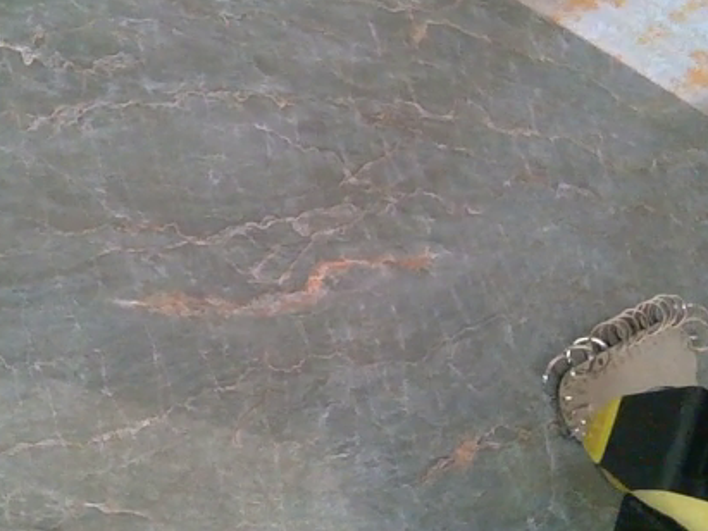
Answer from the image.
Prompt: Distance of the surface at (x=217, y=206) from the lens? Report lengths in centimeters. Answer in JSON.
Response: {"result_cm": 30.8}

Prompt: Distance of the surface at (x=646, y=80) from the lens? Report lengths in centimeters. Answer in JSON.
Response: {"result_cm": 59.3}

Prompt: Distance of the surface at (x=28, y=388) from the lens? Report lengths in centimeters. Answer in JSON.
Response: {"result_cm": 23.3}

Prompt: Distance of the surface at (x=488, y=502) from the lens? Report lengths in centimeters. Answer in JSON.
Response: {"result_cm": 34.0}

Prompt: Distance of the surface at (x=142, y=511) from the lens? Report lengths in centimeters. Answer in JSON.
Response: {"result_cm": 24.3}

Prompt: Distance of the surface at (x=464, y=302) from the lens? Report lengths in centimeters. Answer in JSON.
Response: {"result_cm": 37.8}

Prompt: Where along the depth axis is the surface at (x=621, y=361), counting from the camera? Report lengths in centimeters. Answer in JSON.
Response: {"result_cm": 44.0}

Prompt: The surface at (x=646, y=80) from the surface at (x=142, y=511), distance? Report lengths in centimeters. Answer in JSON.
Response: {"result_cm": 53.4}

